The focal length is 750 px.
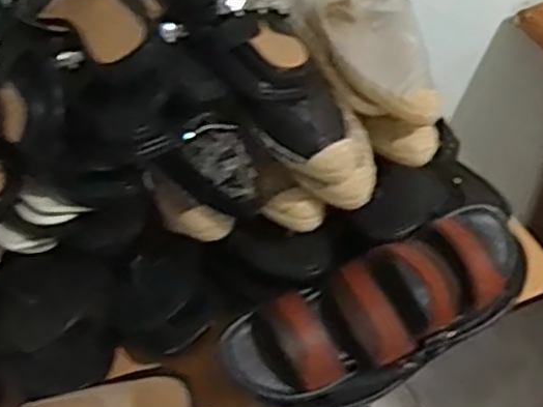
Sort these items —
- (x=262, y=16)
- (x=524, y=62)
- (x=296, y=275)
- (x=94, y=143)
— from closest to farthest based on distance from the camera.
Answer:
(x=94, y=143) → (x=262, y=16) → (x=296, y=275) → (x=524, y=62)

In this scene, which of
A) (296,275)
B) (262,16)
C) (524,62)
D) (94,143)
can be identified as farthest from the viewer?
(524,62)

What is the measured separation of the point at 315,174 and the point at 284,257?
0.128 metres

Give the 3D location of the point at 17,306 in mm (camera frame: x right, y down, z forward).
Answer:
(-257, 103, 750)

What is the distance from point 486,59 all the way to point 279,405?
722 mm

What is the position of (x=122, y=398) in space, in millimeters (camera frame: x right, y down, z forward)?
(-140, 183, 700)

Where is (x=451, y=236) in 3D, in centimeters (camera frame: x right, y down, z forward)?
(17.9, 3.3, 75.2)

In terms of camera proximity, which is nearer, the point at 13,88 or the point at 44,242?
the point at 13,88

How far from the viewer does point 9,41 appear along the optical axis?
64.1cm

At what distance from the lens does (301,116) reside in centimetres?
69.9

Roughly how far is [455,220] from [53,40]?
1.398 ft

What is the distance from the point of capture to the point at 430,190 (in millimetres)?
837

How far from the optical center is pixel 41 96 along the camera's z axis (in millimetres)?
641

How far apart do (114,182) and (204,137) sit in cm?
9.4

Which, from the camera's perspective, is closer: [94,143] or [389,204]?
[94,143]

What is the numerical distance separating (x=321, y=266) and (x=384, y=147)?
0.139m

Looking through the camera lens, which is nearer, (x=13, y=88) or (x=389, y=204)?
(x=13, y=88)

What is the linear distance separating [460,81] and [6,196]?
0.801 meters

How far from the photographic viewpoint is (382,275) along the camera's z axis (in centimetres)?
72.7

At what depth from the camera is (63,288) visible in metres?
0.760

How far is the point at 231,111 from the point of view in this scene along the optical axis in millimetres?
715

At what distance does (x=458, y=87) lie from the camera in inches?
48.43

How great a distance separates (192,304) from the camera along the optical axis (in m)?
0.770
